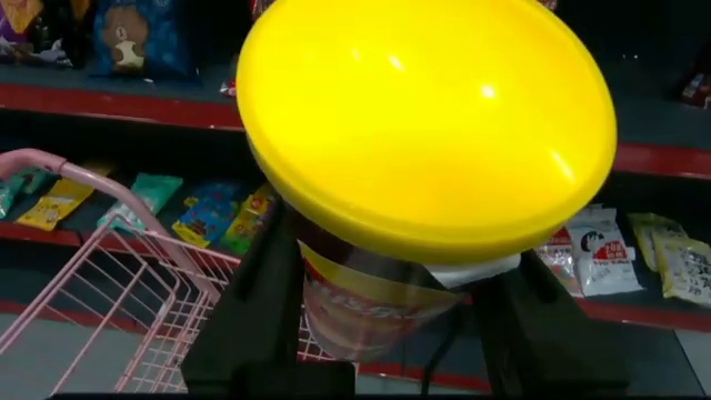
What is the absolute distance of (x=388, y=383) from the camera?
115.4 cm

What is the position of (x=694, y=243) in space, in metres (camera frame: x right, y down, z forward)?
(0.843, 0.081, 0.910)

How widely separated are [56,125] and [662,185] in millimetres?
1709

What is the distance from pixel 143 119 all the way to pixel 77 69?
209mm

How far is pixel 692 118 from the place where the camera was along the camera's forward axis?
576 mm

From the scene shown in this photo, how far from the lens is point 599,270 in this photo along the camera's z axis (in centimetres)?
84.3

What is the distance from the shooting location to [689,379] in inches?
44.37

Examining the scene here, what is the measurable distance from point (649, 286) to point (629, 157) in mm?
500

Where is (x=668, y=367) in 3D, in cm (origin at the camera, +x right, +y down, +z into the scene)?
(97.3, 49.3, 114.7)

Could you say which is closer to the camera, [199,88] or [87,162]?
[199,88]

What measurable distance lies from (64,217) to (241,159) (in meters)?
0.477

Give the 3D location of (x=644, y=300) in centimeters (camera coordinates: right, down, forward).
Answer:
(65.0, 20.4, 82.4)

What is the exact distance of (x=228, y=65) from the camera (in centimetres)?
66.6

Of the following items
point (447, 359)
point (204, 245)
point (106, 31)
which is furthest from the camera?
point (447, 359)

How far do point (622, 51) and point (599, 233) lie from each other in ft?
1.374

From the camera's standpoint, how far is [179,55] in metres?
0.599

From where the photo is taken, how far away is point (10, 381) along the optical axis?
1.153 metres

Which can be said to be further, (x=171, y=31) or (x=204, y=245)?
(x=204, y=245)

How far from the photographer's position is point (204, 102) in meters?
0.578

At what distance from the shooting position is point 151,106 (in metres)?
0.588

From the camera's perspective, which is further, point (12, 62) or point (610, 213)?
point (610, 213)

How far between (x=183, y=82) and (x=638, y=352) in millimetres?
1494

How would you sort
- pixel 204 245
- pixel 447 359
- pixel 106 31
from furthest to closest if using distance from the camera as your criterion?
pixel 447 359 > pixel 204 245 > pixel 106 31
